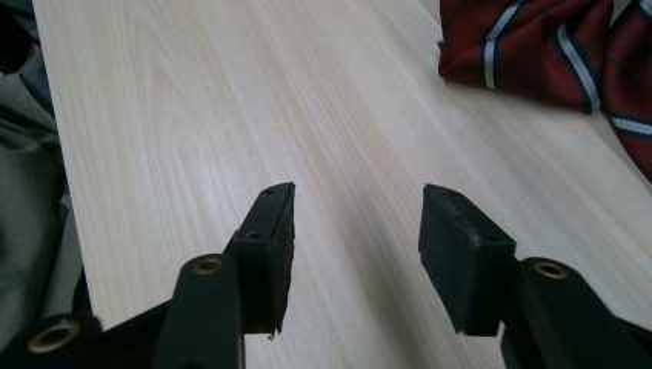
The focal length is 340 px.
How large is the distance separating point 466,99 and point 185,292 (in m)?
0.14

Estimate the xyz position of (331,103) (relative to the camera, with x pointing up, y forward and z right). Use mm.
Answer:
(40, 168, 3)

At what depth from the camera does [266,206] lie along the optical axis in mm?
87

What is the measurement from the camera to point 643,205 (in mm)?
131

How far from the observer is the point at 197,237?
163mm

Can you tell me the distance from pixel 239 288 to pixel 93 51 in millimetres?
224

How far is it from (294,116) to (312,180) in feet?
0.12

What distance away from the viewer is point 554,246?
133 millimetres

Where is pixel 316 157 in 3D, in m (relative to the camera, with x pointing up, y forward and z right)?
(0.013, 0.162, -0.005)

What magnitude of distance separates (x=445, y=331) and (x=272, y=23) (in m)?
0.18

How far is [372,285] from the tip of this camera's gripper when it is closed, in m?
0.05

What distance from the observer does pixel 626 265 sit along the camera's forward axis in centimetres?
12.7

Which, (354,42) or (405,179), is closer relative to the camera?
(405,179)

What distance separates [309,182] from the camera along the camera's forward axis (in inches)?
6.27

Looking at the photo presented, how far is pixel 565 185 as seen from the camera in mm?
138

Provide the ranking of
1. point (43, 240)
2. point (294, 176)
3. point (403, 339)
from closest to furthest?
point (403, 339) < point (294, 176) < point (43, 240)

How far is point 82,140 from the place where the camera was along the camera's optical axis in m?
0.19

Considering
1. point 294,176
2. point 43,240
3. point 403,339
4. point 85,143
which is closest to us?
point 403,339

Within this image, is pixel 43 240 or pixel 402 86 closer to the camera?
pixel 402 86

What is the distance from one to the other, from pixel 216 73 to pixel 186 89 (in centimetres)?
1.9

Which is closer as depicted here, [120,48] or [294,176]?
[294,176]

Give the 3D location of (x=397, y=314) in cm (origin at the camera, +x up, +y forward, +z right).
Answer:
(-5.3, 13.7, 2.9)

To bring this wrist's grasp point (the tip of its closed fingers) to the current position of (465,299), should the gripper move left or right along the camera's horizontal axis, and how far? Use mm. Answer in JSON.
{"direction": "right", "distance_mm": 22}

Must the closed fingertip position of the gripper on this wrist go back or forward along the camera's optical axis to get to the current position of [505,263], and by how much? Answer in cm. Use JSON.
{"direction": "back", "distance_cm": 4.4}

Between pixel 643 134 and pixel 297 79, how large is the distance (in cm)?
15.0

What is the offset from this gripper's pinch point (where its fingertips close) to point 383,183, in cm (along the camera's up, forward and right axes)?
(0.7, 4.0, 1.8)

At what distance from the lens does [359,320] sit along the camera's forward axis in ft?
0.46
